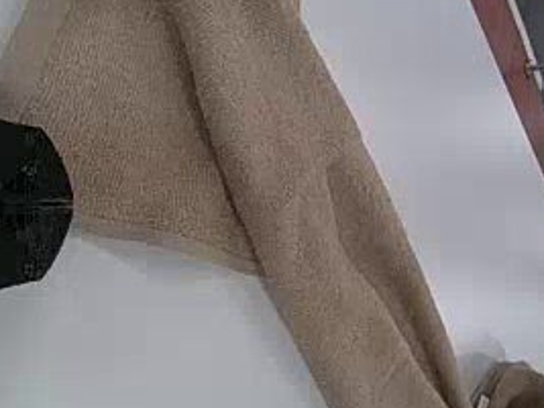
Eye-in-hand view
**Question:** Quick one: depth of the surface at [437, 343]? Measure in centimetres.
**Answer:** 38.4 centimeters

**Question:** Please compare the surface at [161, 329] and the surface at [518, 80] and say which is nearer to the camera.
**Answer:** the surface at [161, 329]

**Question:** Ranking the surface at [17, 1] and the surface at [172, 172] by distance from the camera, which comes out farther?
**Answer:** the surface at [172, 172]

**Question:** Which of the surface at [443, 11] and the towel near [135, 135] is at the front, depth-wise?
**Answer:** the towel near [135, 135]

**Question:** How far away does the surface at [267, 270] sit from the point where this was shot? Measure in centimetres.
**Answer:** 27.2 centimeters

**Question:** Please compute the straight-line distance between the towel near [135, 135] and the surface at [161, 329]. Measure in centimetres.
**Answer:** 10.4 centimeters

